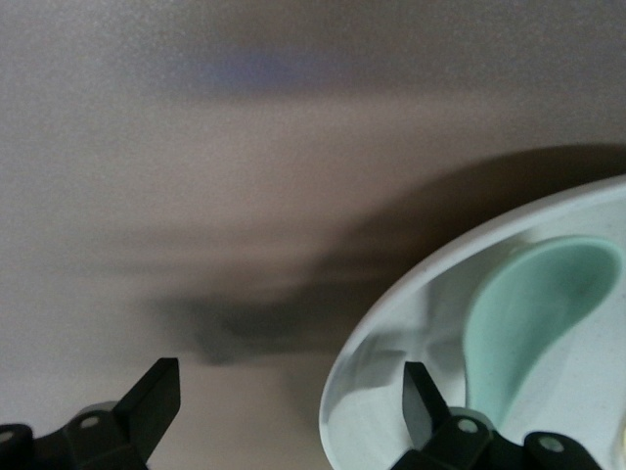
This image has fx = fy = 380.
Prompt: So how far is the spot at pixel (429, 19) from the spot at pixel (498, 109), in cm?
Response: Around 2.9 cm, point to point.

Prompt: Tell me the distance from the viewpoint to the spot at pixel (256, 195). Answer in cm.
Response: I'd estimate 11.5 cm.

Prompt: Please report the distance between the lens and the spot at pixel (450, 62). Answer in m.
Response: Approximately 0.093 m.

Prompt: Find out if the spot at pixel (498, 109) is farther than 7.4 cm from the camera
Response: Yes

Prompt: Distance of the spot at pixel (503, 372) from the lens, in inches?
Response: 5.4 in, roughly.

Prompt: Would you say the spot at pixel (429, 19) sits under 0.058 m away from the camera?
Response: No

